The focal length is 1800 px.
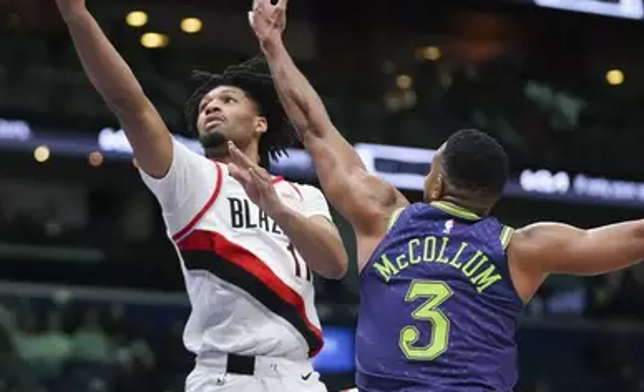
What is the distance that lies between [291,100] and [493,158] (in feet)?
2.50

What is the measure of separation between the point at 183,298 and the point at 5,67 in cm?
281

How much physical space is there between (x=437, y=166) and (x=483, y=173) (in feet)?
0.63

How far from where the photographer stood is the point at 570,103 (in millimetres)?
19847

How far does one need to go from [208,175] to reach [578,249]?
135cm

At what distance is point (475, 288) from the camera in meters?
5.15

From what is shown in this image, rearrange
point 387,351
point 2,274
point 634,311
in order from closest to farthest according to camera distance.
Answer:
point 387,351, point 2,274, point 634,311

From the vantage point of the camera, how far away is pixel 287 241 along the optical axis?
236 inches

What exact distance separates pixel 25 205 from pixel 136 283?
1630mm

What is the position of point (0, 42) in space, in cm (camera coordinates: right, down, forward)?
(-299, -143, 1675)

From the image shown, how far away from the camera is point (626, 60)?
21.8m

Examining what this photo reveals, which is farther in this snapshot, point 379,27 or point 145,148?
point 379,27

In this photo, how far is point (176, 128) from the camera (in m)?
16.2

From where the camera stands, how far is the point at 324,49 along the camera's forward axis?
20132 mm

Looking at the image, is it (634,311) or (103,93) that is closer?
(103,93)

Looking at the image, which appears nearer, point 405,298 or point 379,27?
point 405,298

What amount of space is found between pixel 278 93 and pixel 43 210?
12160mm

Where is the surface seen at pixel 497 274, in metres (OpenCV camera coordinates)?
(0.50, 0.23, 5.17)

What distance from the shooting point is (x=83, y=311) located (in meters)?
16.8

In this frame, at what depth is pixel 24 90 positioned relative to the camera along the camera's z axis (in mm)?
16307

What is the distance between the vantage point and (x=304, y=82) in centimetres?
577

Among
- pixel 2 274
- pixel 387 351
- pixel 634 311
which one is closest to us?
pixel 387 351

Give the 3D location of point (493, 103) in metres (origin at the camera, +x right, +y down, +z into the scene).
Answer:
(1.82, -0.98, 19.15)
